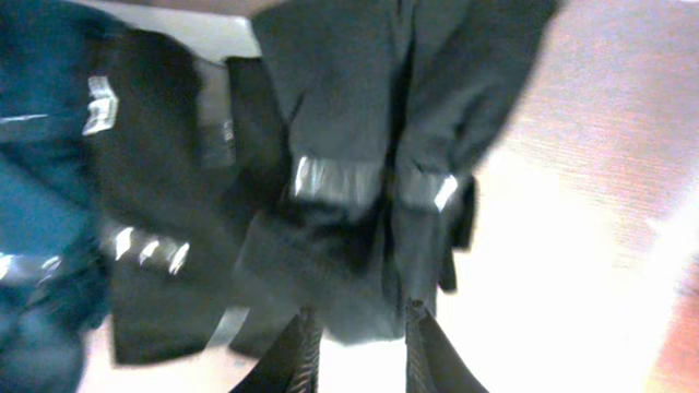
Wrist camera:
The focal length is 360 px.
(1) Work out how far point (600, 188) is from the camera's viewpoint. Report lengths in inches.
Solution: 8.8 in
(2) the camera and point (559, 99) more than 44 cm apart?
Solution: no
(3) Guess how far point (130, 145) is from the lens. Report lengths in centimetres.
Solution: 15.3 cm
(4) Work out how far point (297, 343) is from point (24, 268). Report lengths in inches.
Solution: 7.5 in
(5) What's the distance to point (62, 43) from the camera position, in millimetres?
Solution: 163 mm
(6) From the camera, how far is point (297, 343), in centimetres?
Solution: 7.1 cm
